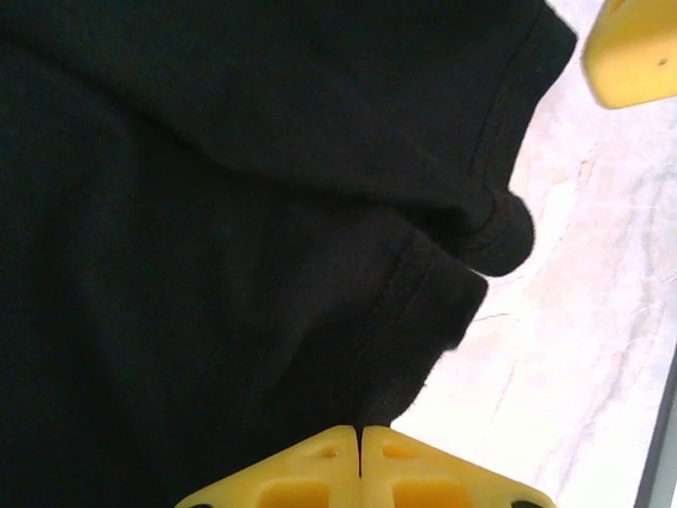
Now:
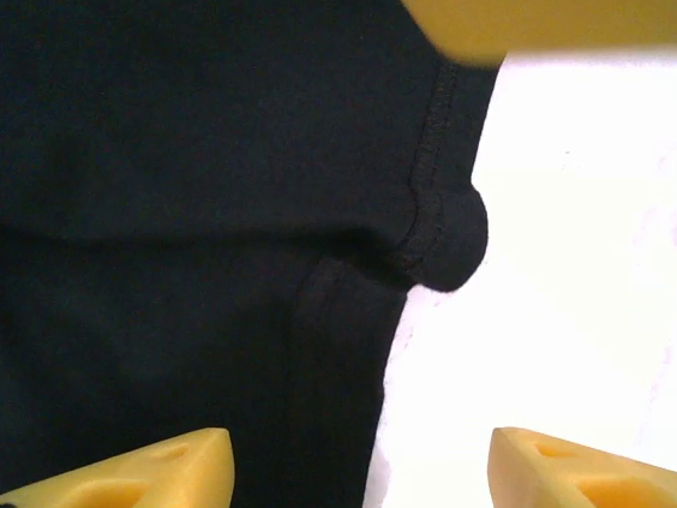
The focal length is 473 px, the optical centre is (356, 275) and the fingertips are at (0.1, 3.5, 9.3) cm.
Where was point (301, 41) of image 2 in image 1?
[397, 33]
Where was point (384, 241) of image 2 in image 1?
[467, 224]
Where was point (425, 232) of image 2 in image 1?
[498, 223]
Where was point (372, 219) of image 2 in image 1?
[467, 204]
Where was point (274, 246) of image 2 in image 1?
[383, 208]
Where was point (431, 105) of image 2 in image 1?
[488, 117]
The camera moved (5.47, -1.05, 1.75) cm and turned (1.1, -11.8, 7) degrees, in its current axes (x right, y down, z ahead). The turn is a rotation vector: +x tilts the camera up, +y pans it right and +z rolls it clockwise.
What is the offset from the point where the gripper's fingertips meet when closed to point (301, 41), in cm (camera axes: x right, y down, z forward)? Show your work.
In image 1: (397, 33)
Lens distortion: small
With the camera's turn undone = (397, 33) rotated by (-1.1, 11.8, -7) degrees = (467, 27)
Shift in x = 467 - 301 = 166 px
Pixels from centre = 467 - 356 = 111 px
Depth = (focal length · move right - pixels from centre · move ahead) / shift = (473 · 5.47 - 111 · 1.75) / 166 = (2587.31 - 194.25) / 166 = 2393.06 / 166 = 14.4 cm
Right of the camera = (x - centre x) · depth / focal length = (301 - 356) · 14.4 / 473 = -1.7 cm
Down from the camera = (y - centre y) · depth / focal length = (41 - 275) · 14.4 / 473 = -7.1 cm
Offset = (right, down, depth) - fingertips = (-1.7, -7.1, 14.4) - (0.1, 3.5, 9.3) = (-1.8, -10.6, 5.1) cm
Would closing now pinch that exact spot? no
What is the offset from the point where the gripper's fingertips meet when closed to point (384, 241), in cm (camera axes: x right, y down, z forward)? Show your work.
In image 1: (467, 224)
Lens distortion: small
With the camera's turn undone = (467, 224) rotated by (-1.1, 11.8, -7) degrees = (569, 210)
Shift in x = 569 - 384 = 185 px
Pixels from centre = 569 - 356 = 213 px
Depth = (focal length · move right - pixels from centre · move ahead) / shift = (473 · 5.47 - 213 · 1.75) / 185 = (2587.31 - 372.75) / 185 = 2214.56 / 185 = 12.0 cm
Right of the camera = (x - centre x) · depth / focal length = (384 - 356) · 12.0 / 473 = 0.7 cm
Down from the camera = (y - centre y) · depth / focal length = (241 - 275) · 12.0 / 473 = -0.9 cm
Offset = (right, down, depth) - fingertips = (0.7, -0.9, 12.0) - (0.1, 3.5, 9.3) = (0.6, -4.4, 2.7) cm
Would closing now pinch that exact spot? no
